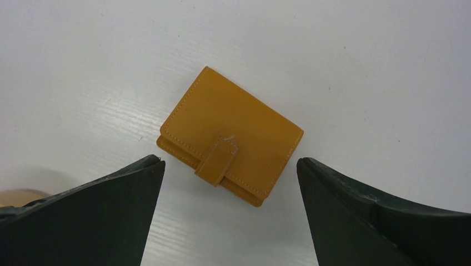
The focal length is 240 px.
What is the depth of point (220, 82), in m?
0.198
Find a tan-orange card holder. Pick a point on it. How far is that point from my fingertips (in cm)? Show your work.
Where the fingertips would meet: at (229, 161), depth ~ 14.9 cm
Tan-orange card holder: at (226, 135), depth ~ 19.3 cm
Forward = object depth - fingertip depth = 19.3 - 14.9 = 4.4 cm
Right of the fingertips ~ -0.3 cm
Down from the fingertips ~ -1.5 cm
Total distance = sqrt(forward**2 + right**2 + down**2) = sqrt(4.4**2 + (-0.3)**2 + (-1.5)**2) = 4.7 cm
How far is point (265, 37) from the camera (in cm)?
22.3
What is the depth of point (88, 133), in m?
0.197
